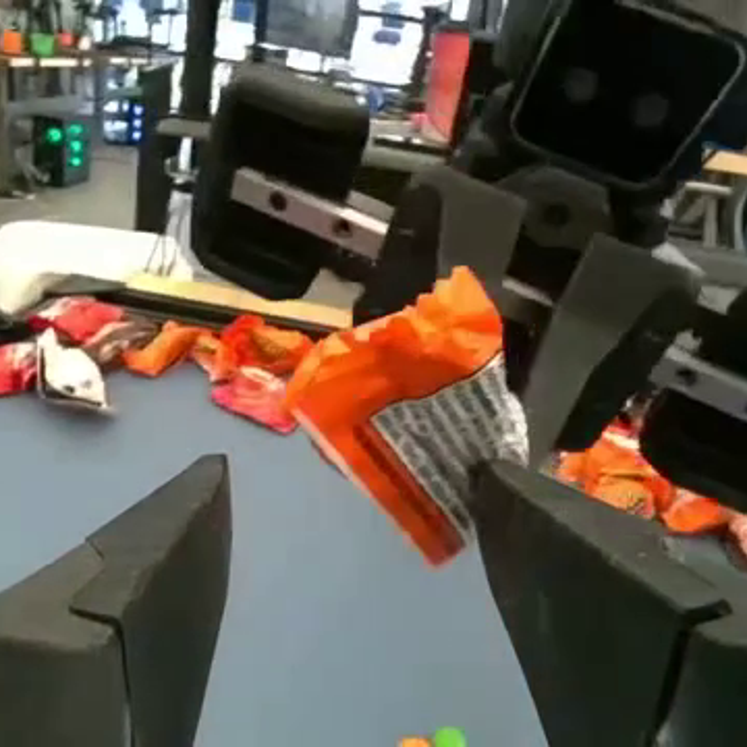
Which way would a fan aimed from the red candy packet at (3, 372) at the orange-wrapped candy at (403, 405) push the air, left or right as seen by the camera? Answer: Right.
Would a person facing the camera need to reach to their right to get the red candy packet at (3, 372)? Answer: Yes.
